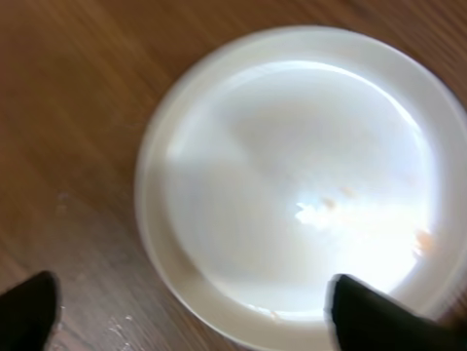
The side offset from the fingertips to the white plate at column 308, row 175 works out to 7 centimeters to the right.
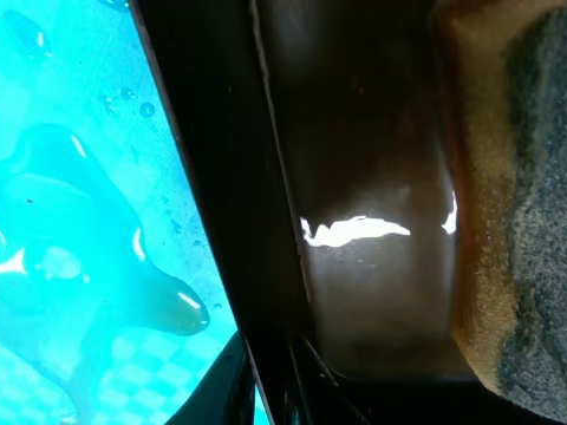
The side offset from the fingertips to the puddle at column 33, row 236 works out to 8 centimeters to the left.
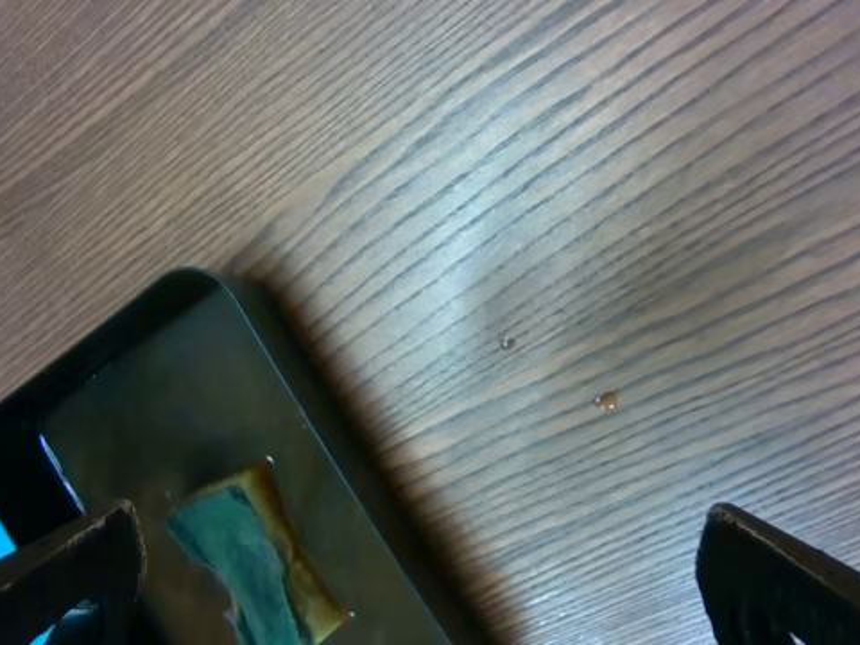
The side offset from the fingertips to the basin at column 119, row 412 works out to 16 centimeters to the left.
